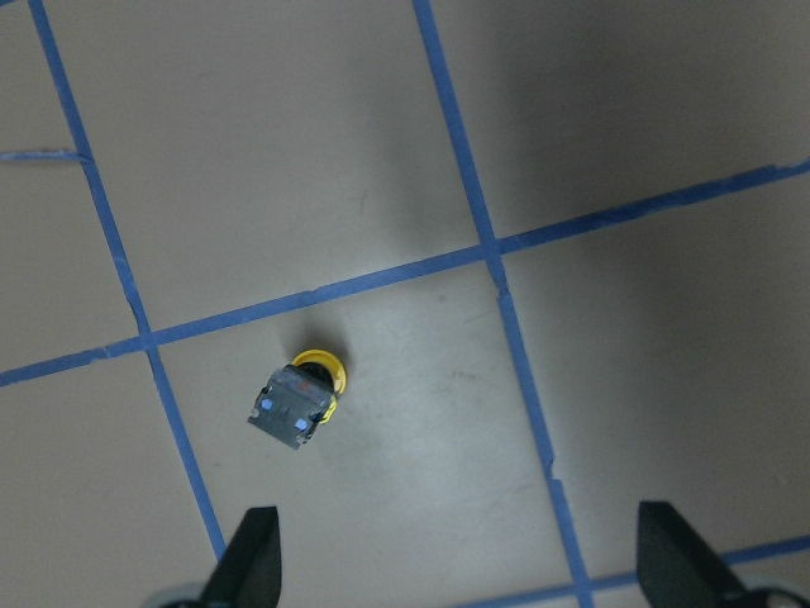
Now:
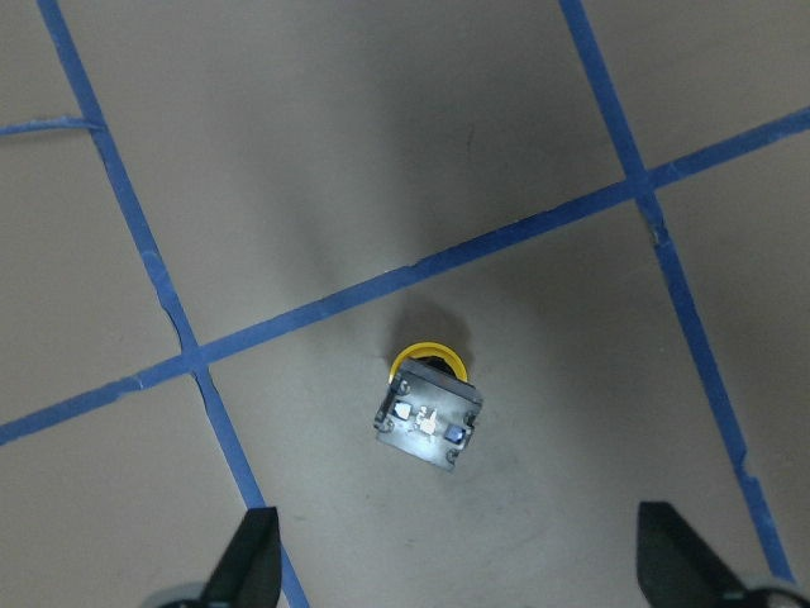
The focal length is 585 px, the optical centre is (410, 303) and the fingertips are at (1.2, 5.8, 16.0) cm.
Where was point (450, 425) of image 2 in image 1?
[299, 418]
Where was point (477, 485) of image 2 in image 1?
[348, 458]
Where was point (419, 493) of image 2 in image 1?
[305, 458]
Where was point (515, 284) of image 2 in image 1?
[388, 314]
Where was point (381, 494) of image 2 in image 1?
[277, 455]
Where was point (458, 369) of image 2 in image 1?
[338, 372]
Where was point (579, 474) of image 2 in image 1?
[425, 458]
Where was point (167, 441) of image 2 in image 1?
[125, 398]
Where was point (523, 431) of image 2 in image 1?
[385, 423]
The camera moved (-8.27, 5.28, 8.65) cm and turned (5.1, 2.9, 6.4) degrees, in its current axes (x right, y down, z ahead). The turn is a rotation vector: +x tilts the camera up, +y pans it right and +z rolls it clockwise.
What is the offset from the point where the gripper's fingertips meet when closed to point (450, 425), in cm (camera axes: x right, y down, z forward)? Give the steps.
Match in image 1: (299, 418)
Lens distortion: small
Without the rotation = (299, 418) rotated by (-5.1, -2.9, -6.4) degrees = (282, 489)
Disparity in x = 282 - 450 = -168 px
Pixels from centre = 282 - 410 = -128 px
Depth = (focal length · move right - pixels from centre · move ahead) / disparity = (585 · (-8.27) - (-128) · 8.65) / (-168) = (-4837.95 - (-1107.2)) / (-168) = -3730.75 / (-168) = 22.2 cm
Right of the camera = (x - centre x) · depth / focal length = (450 - 410) · 22.2 / 585 = 1.5 cm
Down from the camera = (y - centre y) · depth / focal length = (425 - 303) · 22.2 / 585 = 4.6 cm
From the fingertips = (right, down, depth) - fingertips = (1.5, 4.6, 22.2) - (1.2, 5.8, 16.0) = (0.3, -1.2, 6.2) cm
Is that point where the fingertips would close? no
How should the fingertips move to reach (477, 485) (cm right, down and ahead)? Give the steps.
Match in image 1: (348, 458)
Lens distortion: small
Without the rotation = (348, 458) rotated by (-5.1, -2.9, -6.4) degrees = (337, 524)
Disparity in x = 337 - 477 = -140 px
Pixels from centre = 337 - 410 = -73 px
Depth = (focal length · move right - pixels from centre · move ahead) / disparity = (585 · (-8.27) - (-73) · 8.65) / (-140) = (-4837.95 - (-631.45)) / (-140) = -4206.5 / (-140) = 30.0 cm
Right of the camera = (x - centre x) · depth / focal length = (477 - 410) · 30.0 / 585 = 3.4 cm
Down from the camera = (y - centre y) · depth / focal length = (485 - 303) · 30.0 / 585 = 9.3 cm
From the fingertips = (right, down, depth) - fingertips = (3.4, 9.3, 30.0) - (1.2, 5.8, 16.0) = (2.2, 3.5, 14.0) cm
Is that point where the fingertips would close? no
